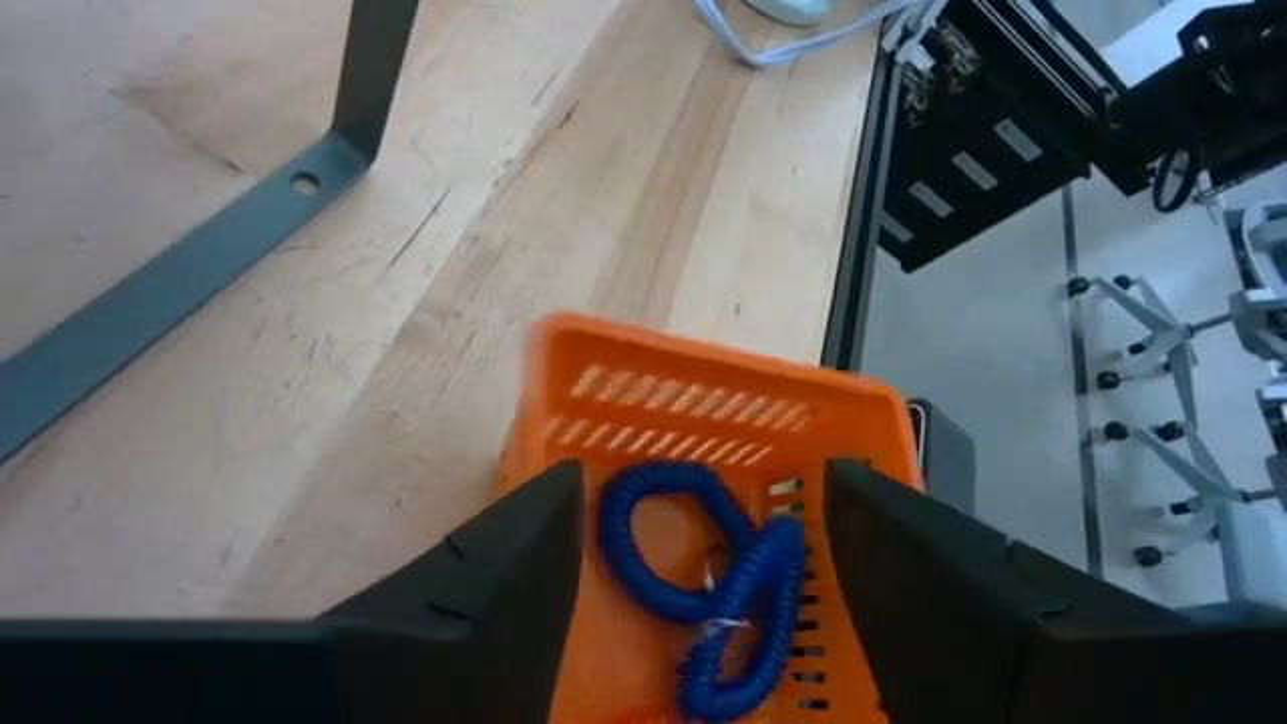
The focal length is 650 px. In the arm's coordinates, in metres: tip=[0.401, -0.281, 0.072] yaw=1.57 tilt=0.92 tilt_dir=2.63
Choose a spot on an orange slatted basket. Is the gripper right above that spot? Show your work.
Orange slatted basket: pixel (684, 393)
Where the gripper would land: (522, 547)
Gap right in the image ≈ 0.023 m
Gap up in the image ≈ 0.034 m
Image right, in the arm's axes = (cos(yaw), sin(yaw)) = (cos(1.57), sin(1.57)) = (0.001, 1.000)
Image up, in the arm's axes = (-sin(yaw), cos(yaw)) = (-1.000, 0.001)
Move = gap right · image right + gap up · image up = 0.023 · (0.001, 1.000) + 0.034 · (-1.000, 0.001) = (-0.034, 0.023) m
Target = tip + move = (0.401, -0.281) + (-0.034, 0.023) = (0.367, -0.258) m
Distance to move = √((-0.034)² + 0.023²) = 0.041 m
Lined up (within 0.02 m)? 0.041 ≥ 0.02, so no
